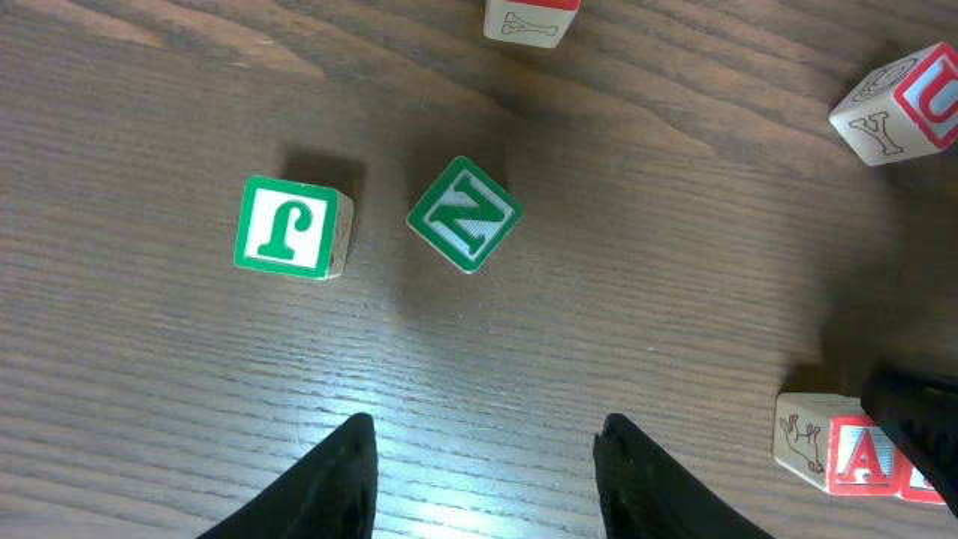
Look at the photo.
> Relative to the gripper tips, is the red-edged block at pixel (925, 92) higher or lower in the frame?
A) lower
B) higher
B
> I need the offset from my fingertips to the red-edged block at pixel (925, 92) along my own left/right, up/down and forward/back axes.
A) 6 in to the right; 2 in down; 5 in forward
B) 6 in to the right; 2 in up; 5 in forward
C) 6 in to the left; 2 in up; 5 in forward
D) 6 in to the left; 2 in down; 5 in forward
B
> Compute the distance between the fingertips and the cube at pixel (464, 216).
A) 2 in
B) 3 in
B
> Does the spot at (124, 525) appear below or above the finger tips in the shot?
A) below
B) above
A
